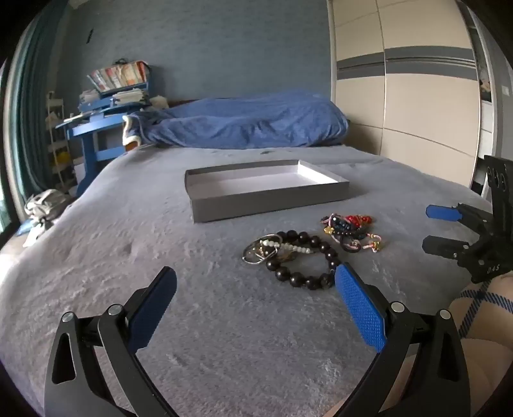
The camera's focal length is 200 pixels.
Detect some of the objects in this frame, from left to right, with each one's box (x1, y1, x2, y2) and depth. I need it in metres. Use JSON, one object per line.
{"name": "book", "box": [122, 64, 138, 85], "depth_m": 1.110}
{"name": "blue blanket", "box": [124, 92, 348, 149], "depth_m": 1.107}
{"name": "gray open box", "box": [185, 160, 349, 223], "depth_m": 0.388}
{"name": "white bead bracelet", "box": [260, 240, 314, 254], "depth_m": 0.207}
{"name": "black bead bracelet", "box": [264, 230, 341, 290], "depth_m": 0.175}

